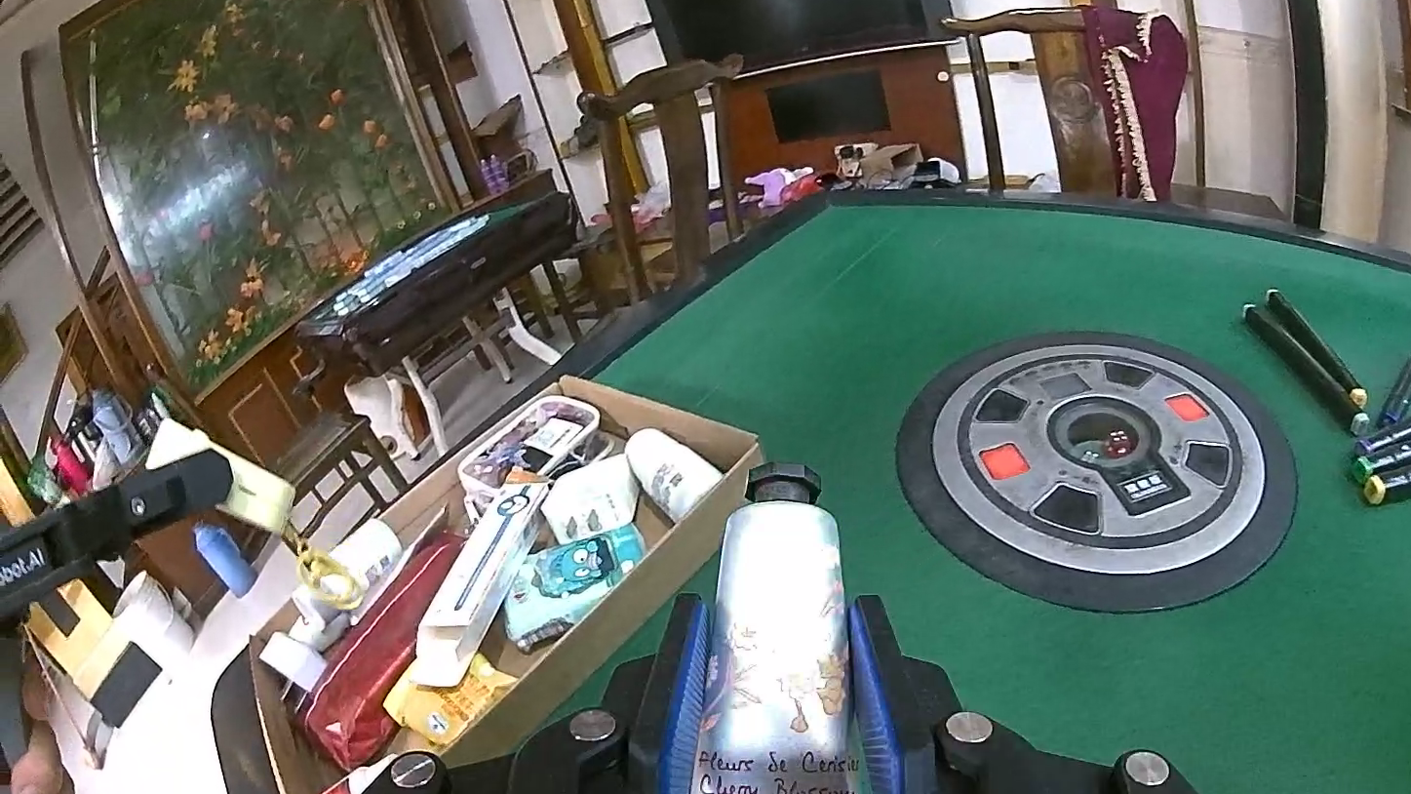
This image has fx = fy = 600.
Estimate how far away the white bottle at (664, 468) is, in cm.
31.5
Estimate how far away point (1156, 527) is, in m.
0.236
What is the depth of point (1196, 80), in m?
1.272
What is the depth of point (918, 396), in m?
0.364
